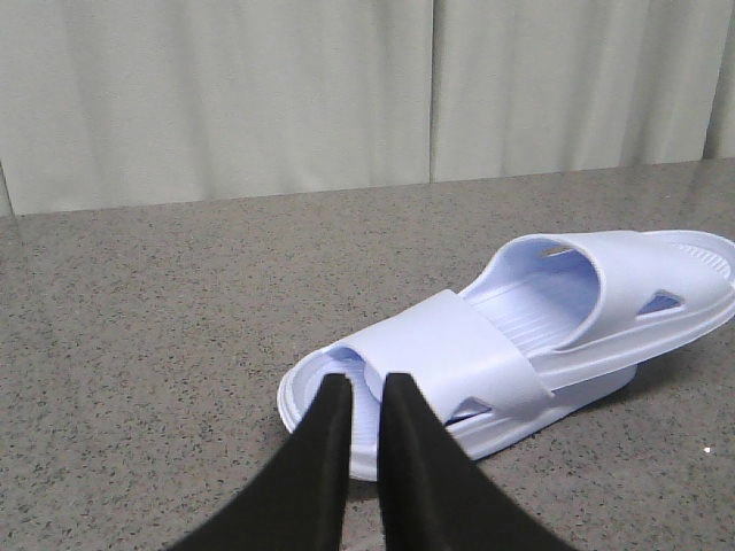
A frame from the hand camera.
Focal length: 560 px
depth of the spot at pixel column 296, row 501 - 70 mm
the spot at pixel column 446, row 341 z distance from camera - 305 mm
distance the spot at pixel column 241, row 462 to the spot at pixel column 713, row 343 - 331 mm
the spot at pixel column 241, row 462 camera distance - 300 mm
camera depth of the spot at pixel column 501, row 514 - 70 mm
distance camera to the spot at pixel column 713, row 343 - 404 mm
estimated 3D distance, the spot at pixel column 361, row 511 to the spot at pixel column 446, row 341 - 94 mm
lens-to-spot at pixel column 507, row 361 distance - 290 mm
